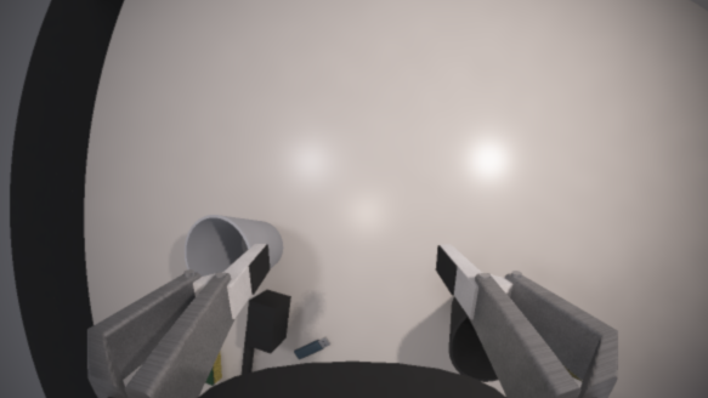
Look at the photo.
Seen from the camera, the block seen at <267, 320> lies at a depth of 33 cm.
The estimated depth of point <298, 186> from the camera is 38 cm.
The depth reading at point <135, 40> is 45 cm.
